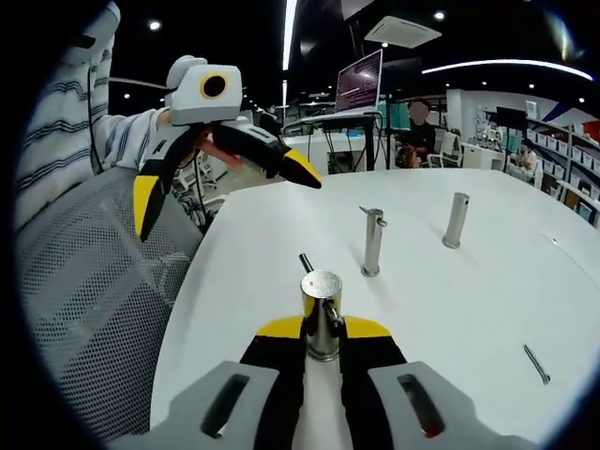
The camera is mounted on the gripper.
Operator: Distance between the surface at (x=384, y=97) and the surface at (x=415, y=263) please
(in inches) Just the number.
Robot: 73.0
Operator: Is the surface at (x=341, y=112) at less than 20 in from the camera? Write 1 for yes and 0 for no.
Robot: 0
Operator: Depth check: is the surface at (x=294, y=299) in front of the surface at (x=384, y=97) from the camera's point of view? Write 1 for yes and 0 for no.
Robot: 1
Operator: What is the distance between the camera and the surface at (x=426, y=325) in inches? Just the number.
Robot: 4.7
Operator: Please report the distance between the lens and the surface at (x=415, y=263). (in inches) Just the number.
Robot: 7.3
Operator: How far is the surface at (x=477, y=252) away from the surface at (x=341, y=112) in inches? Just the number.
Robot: 29.6
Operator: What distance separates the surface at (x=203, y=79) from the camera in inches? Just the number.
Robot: 4.8
